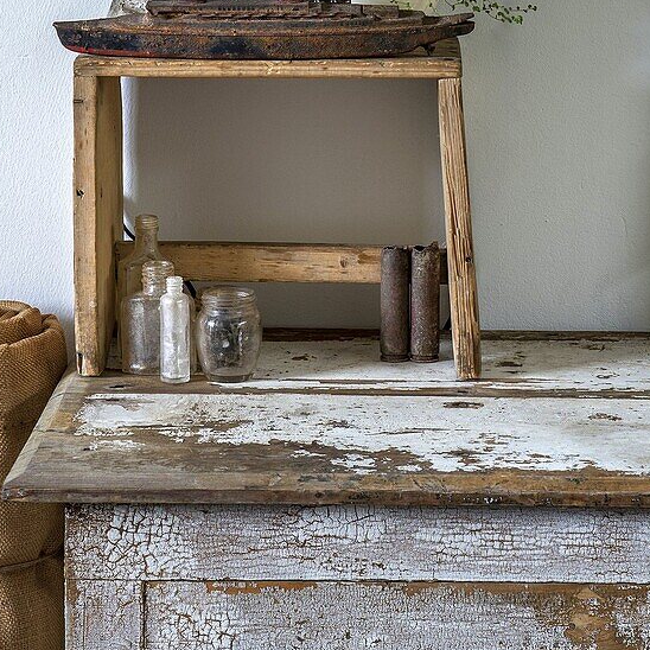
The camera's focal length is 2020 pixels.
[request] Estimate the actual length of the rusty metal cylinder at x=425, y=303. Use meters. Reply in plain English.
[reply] Somewhere around 0.11 meters.
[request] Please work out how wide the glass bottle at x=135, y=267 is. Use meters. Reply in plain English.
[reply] Roughly 0.04 meters.
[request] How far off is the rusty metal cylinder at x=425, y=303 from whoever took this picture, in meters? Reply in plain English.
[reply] 1.90 meters, roughly.
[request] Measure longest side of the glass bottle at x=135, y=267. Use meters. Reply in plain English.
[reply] I'd say 0.14 meters.
